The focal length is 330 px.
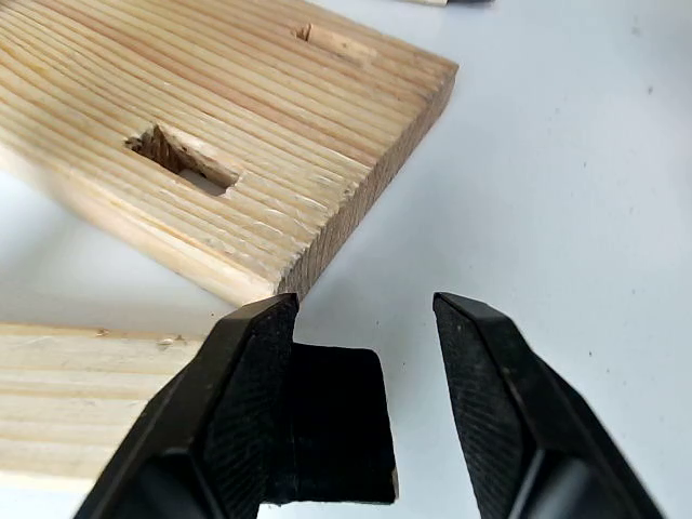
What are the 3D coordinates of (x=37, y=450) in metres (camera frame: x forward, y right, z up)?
(0.084, -0.083, -0.044)

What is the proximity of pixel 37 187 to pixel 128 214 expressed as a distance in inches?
2.41

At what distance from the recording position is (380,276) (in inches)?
5.11

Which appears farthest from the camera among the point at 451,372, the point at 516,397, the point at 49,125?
the point at 49,125

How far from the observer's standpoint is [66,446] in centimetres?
8.5

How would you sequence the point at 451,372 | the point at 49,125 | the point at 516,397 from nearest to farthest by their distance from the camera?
the point at 516,397
the point at 451,372
the point at 49,125

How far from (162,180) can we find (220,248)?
36mm

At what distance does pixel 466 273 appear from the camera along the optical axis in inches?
5.27

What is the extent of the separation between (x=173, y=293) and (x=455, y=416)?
10.4 cm

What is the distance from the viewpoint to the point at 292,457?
0.276 feet

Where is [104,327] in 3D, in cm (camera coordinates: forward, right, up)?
(11.3, -8.6, -1.6)

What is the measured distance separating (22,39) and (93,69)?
0.045 metres

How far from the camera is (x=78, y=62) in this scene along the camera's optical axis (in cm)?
13.7

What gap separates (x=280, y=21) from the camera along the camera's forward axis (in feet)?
0.538

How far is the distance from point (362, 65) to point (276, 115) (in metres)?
0.054

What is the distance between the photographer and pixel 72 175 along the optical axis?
111 millimetres

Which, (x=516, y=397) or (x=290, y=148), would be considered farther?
(x=290, y=148)

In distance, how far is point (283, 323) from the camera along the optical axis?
0.088m

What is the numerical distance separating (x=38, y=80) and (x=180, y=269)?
0.332 feet

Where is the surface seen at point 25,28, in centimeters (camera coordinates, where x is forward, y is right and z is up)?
(14.4, -15.2, 11.6)

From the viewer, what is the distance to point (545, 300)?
0.428 feet

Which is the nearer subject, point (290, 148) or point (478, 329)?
point (478, 329)
